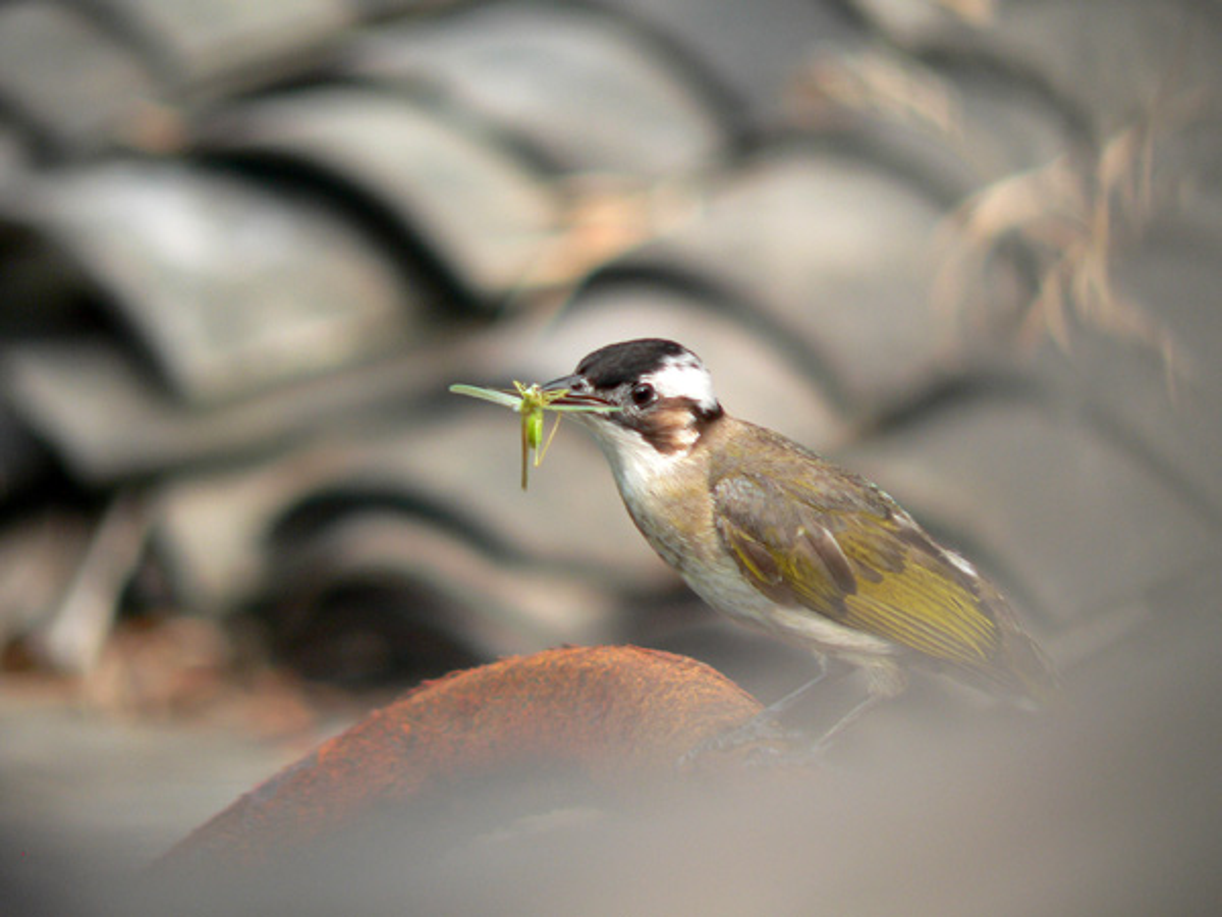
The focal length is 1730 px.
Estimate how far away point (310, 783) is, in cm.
41.3
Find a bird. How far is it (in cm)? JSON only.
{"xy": [793, 534], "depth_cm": 42.1}
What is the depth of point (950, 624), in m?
0.416
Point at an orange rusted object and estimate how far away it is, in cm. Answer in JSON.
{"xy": [483, 740], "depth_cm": 40.5}
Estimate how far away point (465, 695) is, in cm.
40.9
